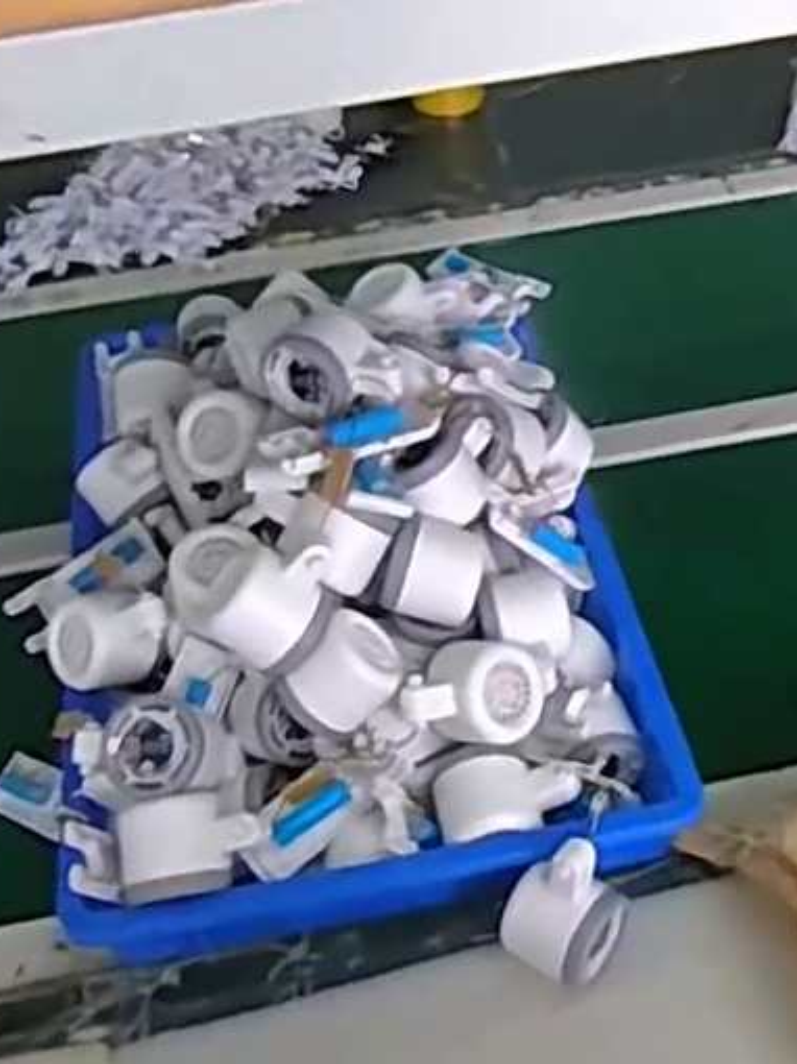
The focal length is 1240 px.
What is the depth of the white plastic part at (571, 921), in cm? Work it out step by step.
Edge pixels: (592, 844), (519, 959)
Real size: about 7.5 cm
Apparent size = sqrt((592 - 519)^2 + (959 - 844)^2) = 136 px
Distance = focal length * real size / apparent size = 1240 * 7.5 / 136 = 68.4 cm
